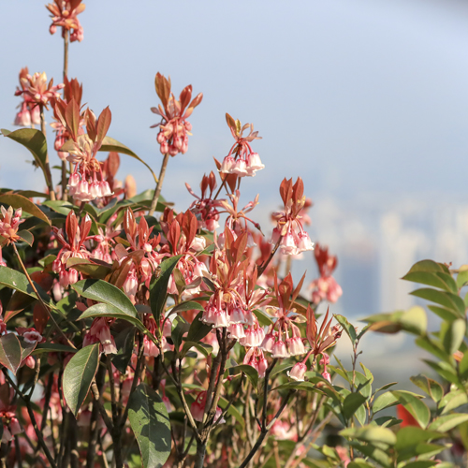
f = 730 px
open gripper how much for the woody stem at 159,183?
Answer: 0.004 m.
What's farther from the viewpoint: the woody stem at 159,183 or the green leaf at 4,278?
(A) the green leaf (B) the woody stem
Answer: (B)
